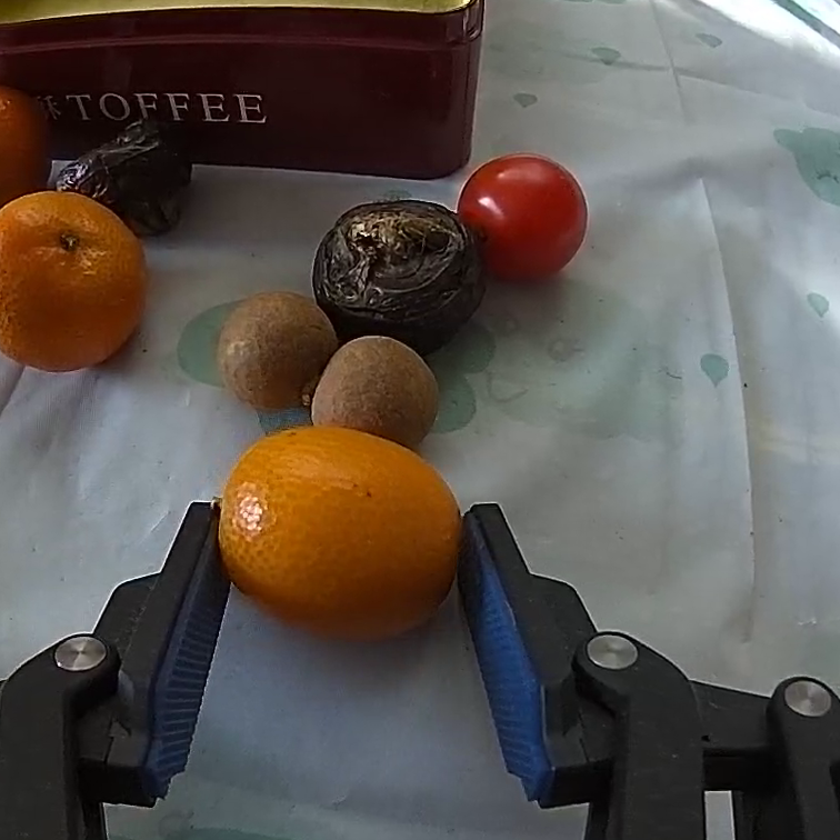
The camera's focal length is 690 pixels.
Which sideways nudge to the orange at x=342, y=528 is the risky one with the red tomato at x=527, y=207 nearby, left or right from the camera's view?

Right.

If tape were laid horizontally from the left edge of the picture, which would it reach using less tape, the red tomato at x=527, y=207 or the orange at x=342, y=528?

The orange.

